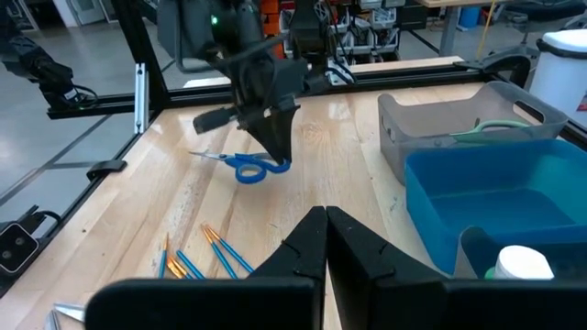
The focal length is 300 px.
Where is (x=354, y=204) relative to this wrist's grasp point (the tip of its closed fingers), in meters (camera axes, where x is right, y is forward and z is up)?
(0.065, 0.267, -0.029)

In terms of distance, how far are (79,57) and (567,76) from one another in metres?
5.445

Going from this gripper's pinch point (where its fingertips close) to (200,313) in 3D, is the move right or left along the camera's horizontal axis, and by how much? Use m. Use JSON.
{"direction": "left", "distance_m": 0.022}

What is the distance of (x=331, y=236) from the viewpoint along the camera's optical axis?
0.285 feet

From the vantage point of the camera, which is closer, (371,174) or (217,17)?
(217,17)

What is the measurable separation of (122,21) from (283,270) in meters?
0.685

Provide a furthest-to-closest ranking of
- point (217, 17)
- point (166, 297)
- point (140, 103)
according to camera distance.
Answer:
point (140, 103) → point (217, 17) → point (166, 297)

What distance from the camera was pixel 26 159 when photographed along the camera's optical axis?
2240 millimetres

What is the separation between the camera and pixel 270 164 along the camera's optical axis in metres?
0.421

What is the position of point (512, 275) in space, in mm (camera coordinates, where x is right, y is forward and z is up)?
(126, 170, -63)

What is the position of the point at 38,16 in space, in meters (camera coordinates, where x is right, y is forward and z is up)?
(-4.605, 5.284, 2.696)

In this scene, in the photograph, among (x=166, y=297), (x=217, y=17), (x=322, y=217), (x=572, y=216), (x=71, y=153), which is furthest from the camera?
(x=71, y=153)

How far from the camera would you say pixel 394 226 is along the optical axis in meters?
0.340

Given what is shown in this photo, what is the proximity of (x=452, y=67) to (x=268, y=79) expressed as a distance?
0.540 m

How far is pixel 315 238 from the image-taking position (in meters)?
0.077

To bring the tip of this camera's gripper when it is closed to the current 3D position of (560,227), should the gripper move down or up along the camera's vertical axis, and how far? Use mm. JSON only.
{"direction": "down", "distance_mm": 31}

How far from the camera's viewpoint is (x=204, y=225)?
1.223 ft

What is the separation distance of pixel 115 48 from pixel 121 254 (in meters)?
5.231

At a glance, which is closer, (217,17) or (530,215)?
(217,17)

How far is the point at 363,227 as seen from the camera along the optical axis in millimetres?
85

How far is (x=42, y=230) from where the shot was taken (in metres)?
0.399

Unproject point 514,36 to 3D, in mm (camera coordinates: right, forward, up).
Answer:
(2426, 3248, 1448)

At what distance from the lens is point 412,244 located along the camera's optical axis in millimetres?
318

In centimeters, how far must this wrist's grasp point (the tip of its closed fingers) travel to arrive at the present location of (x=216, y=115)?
26.0

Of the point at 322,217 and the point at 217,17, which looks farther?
the point at 217,17

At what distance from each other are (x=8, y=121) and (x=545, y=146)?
3.987 meters

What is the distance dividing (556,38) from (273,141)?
192.2 centimetres
